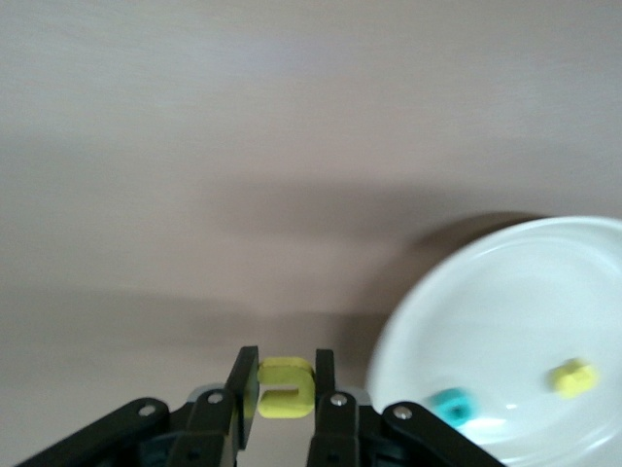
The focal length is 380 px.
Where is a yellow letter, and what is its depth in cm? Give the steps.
Location: (573, 377)
Opposite edges: (552, 389), (594, 367)
Apparent size = √((594 − 552)² + (389 − 367)²) = 47 px
True size ≈ 2.9 cm
Depth = focal length × true size ÷ apparent size = 380 × 2.9 ÷ 47 = 23.4 cm
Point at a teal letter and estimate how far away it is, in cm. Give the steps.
Location: (449, 404)
Opposite edges: (442, 390), (463, 424)
Apparent size = √((463 − 442)² + (424 − 390)²) = 40 px
True size ≈ 2.6 cm
Depth = focal length × true size ÷ apparent size = 380 × 2.6 ÷ 40 = 24.7 cm
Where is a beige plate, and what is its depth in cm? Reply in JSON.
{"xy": [505, 292], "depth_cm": 22.1}
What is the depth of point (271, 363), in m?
0.153
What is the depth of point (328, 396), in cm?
11.9
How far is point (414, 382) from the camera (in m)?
0.231
